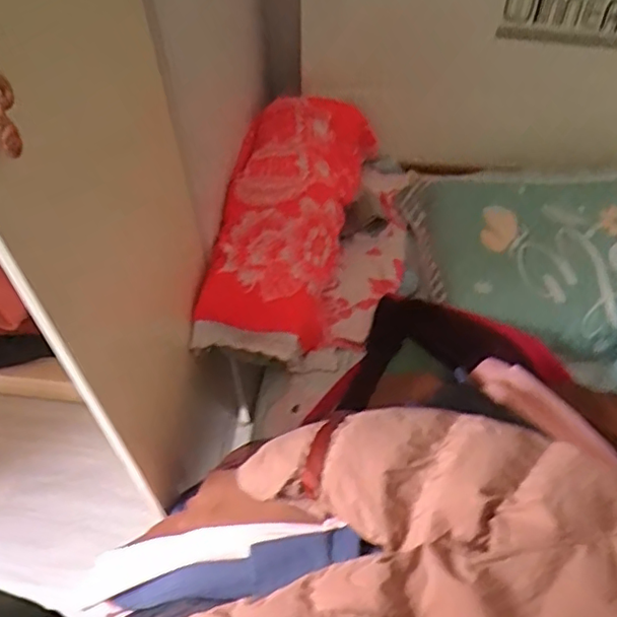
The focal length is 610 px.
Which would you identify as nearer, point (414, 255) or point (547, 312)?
point (547, 312)

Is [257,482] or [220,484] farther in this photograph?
[220,484]

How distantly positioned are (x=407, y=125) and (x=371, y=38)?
205 millimetres

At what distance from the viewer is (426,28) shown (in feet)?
4.01

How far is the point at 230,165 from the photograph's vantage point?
3.509 ft

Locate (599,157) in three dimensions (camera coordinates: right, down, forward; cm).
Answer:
(59.5, -30.8, 124.0)

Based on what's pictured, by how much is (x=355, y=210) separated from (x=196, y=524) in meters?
0.64

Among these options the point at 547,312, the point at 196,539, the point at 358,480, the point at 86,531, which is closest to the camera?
the point at 358,480

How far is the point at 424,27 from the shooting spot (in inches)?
48.05

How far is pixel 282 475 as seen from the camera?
0.70m

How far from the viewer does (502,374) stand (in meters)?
0.87

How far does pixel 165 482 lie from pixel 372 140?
91.4cm

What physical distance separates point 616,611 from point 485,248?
2.266 feet

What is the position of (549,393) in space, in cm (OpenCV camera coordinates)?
(33.8, 11.9, 85.1)

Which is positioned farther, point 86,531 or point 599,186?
point 86,531

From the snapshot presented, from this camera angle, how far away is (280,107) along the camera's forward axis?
118.7 centimetres

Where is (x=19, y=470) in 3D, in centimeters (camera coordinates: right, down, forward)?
(-65.5, 36.7, 137.6)

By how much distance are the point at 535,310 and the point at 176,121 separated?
662 millimetres

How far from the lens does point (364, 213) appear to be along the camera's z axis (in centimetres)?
117.9

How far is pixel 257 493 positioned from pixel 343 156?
73.3cm

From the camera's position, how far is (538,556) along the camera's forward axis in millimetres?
543

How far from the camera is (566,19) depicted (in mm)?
1081

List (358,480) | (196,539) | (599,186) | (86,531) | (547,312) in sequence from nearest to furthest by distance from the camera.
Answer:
(358,480)
(196,539)
(547,312)
(599,186)
(86,531)
